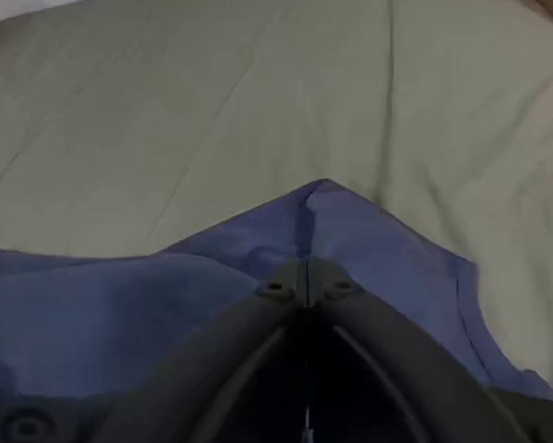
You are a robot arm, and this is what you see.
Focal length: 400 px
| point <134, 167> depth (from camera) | 0.459 meters |
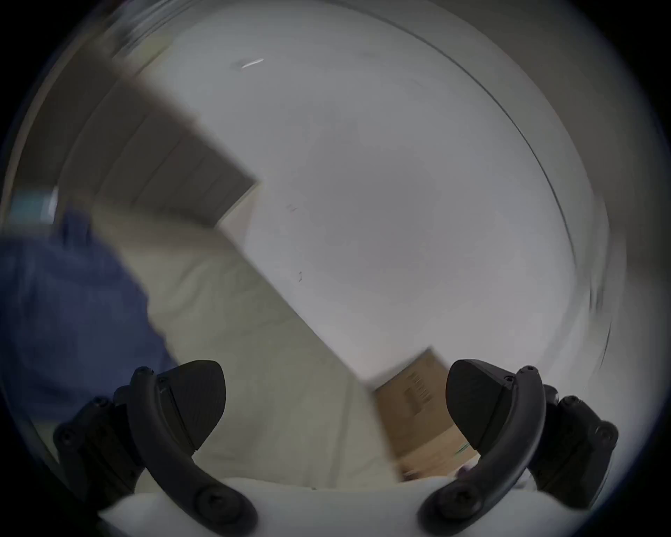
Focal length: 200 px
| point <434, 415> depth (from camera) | 0.717 meters |
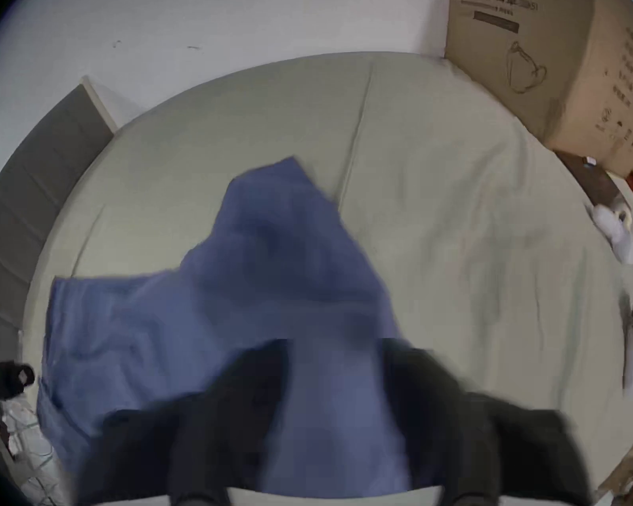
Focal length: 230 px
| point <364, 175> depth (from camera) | 0.251 meters |
